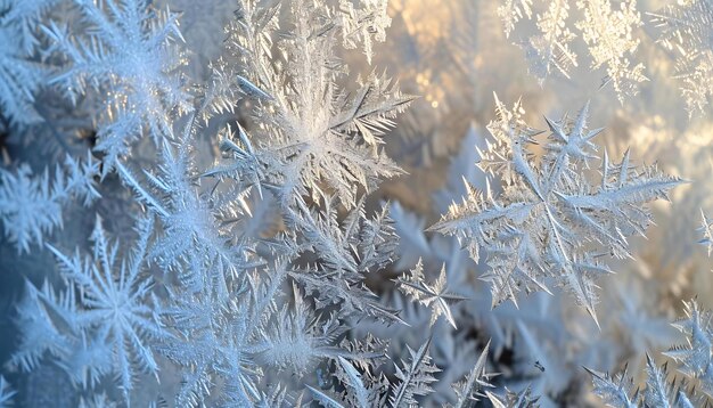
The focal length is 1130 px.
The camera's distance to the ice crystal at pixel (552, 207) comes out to 2.5 in.
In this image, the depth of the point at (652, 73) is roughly 2.5 in.
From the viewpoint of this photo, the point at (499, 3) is 2.6 in away.
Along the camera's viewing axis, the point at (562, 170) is 2.5 in out.
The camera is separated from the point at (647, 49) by 2.5 in.
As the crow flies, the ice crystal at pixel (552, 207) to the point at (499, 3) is 0.5 in.
